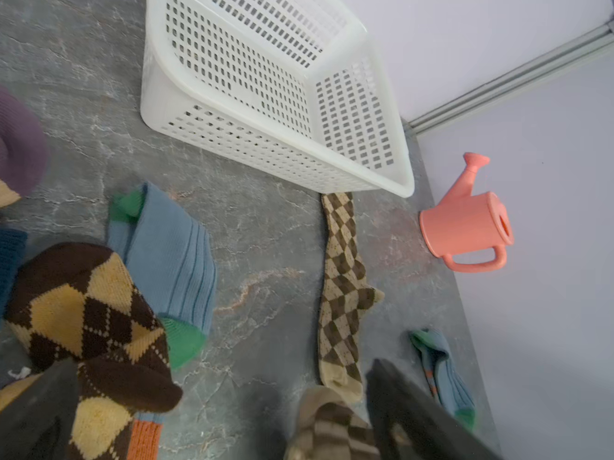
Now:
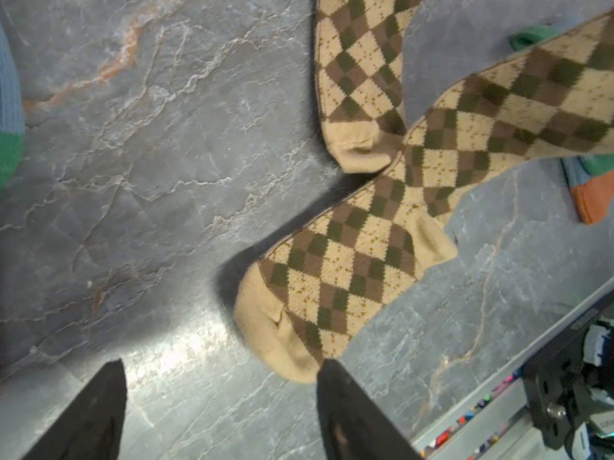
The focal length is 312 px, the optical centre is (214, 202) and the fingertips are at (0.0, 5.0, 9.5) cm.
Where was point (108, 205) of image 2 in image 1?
[220, 383]
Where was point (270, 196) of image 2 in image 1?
[293, 401]
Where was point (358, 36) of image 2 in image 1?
[339, 315]
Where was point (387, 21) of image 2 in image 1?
[353, 311]
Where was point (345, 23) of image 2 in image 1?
[335, 307]
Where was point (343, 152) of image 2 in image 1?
[328, 381]
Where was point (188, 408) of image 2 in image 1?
out of view
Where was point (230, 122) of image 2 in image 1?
[279, 348]
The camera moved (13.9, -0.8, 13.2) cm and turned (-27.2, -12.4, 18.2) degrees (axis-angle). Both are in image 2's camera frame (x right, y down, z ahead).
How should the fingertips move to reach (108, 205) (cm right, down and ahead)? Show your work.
Match in image 1: (220, 383)
Lens distortion: small
Corrected for the turn = (220, 383) rotated by (27.2, 12.4, -18.2) degrees = (313, 203)
Disparity in x = 313 - 108 = 205 px
Pixels from centre = 313 - 214 = 99 px
Depth = (focal length * move right - pixels from centre * move ahead) / disparity = (312 * 13.9 - 99 * 13.2) / 205 = (4336.8 - 1306.8) / 205 = 3030 / 205 = 14.8 cm
Right of the camera = (x - centre x) * depth / focal length = (108 - 214) * 14.8 / 312 = -5.0 cm
Down from the camera = (y - centre y) * depth / focal length = (205 - 202) * 14.8 / 312 = 0.1 cm
From the fingertips = (right, down, depth) - fingertips = (-5.0, 0.1, 14.8) - (0.0, 5.0, 9.5) = (-5.0, -4.9, 5.3) cm
Between the fingers? no
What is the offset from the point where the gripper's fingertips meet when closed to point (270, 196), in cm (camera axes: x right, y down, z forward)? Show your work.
Match in image 1: (293, 401)
Lens distortion: small
Corrected for the turn = (293, 401) rotated by (27.2, 12.4, -18.2) degrees = (387, 201)
Disparity in x = 387 - 270 = 117 px
Pixels from centre = 387 - 214 = 173 px
Depth = (focal length * move right - pixels from centre * move ahead) / disparity = (312 * 13.9 - 173 * 13.2) / 117 = (4336.8 - 2283.6) / 117 = 2053.2 / 117 = 17.5 cm
Right of the camera = (x - centre x) * depth / focal length = (270 - 214) * 17.5 / 312 = 3.1 cm
Down from the camera = (y - centre y) * depth / focal length = (196 - 202) * 17.5 / 312 = -0.3 cm
From the fingertips = (right, down, depth) - fingertips = (3.1, -0.3, 17.5) - (0.0, 5.0, 9.5) = (3.1, -5.3, 8.0) cm
Between the fingers? no
